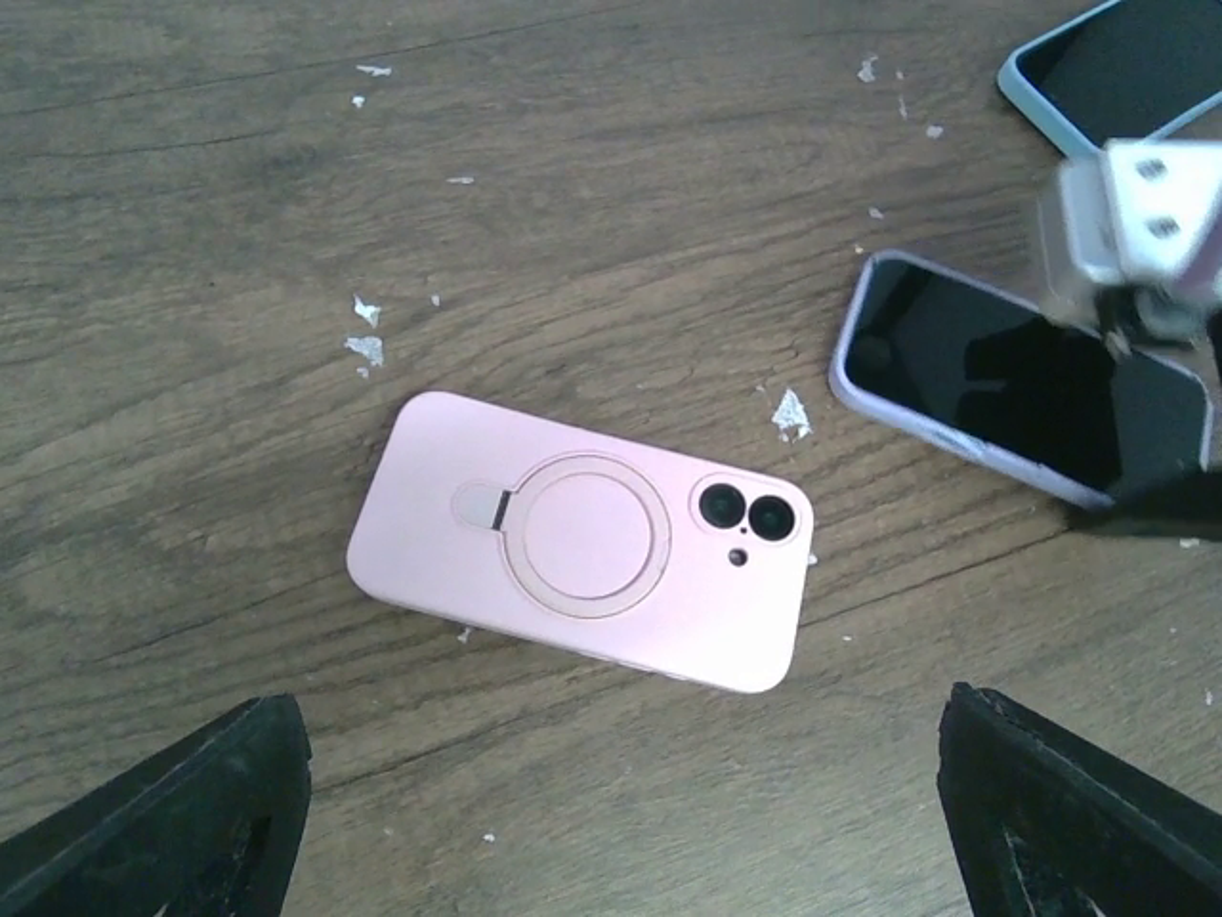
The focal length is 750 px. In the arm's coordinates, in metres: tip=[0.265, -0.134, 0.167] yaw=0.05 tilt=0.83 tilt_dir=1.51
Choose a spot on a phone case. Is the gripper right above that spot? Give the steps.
Phone case: at (982, 453)
Where the gripper would land: (567, 758)
Error right in the image ≈ 0.159 m
Error up in the image ≈ 0.107 m
Image right, in the arm's axes = (cos(yaw), sin(yaw)) = (cos(0.05), sin(0.05)) = (0.999, 0.050)
Image up, in the arm's axes = (-sin(yaw), cos(yaw)) = (-0.050, 0.999)
Move = error right * image right + error up * image up = 0.159 * (0.999, 0.050) + 0.107 * (-0.050, 0.999) = (0.153, 0.115) m
Target = tip + move = (0.265, -0.134) + (0.153, 0.115) = (0.418, -0.019) m
Distance to move = sqrt(0.153^2 + 0.115^2) = 0.191 m
Lined up (within 0.02 m)? 0.191 >= 0.02, so no
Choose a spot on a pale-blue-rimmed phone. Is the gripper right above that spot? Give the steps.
Pale-blue-rimmed phone: at (1131, 71)
Where the gripper would land: (567, 758)
Error right in the image ≈ 0.276 m
Error up in the image ≈ 0.316 m
Image right, in the arm's axes = (cos(yaw), sin(yaw)) = (cos(0.05), sin(0.05)) = (0.999, 0.050)
Image up, in the arm's axes = (-sin(yaw), cos(yaw)) = (-0.050, 0.999)
Move = error right * image right + error up * image up = 0.276 * (0.999, 0.050) + 0.316 * (-0.050, 0.999) = (0.260, 0.329) m
Target = tip + move = (0.265, -0.134) + (0.260, 0.329) = (0.525, 0.195) m
Distance to move = sqrt(0.260^2 + 0.329^2) = 0.419 m
Lined up (within 0.02 m)? 0.419 >= 0.02, so no
